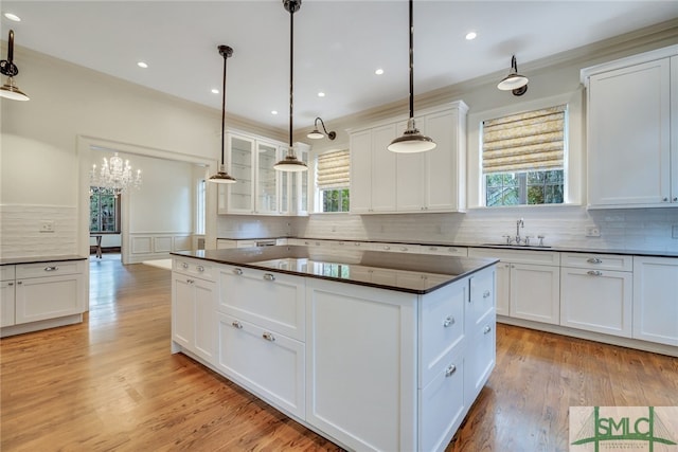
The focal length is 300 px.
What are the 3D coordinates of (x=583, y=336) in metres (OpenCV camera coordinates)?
(2.46, 1.11, 2.99)

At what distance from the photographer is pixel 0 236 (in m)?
3.18

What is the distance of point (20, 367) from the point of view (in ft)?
7.75

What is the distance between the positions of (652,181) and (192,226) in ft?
32.6

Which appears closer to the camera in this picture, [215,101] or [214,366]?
[214,366]

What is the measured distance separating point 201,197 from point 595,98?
9099 mm

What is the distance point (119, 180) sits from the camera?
7.07m

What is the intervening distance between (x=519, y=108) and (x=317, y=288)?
3.67 m

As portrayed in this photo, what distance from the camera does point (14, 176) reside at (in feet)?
10.7

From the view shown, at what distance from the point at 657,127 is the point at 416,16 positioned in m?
2.46

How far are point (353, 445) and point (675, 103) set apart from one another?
389 centimetres

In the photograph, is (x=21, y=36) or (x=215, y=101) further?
(x=215, y=101)

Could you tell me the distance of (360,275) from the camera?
4.96 feet

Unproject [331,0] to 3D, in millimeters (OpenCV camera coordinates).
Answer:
(-68, -1937, 2545)

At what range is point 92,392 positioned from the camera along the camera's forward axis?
203 cm

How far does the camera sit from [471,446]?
1558 millimetres

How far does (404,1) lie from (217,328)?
3.07m

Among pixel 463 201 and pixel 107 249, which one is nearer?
pixel 463 201

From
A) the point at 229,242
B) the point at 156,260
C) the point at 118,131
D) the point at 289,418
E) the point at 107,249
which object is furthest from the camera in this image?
the point at 107,249

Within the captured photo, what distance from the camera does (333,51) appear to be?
3.32 metres

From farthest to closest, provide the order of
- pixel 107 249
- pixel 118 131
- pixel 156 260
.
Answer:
pixel 107 249, pixel 156 260, pixel 118 131

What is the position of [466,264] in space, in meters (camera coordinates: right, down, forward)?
(0.82, 0.24, 1.90)

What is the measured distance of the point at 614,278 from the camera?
278cm
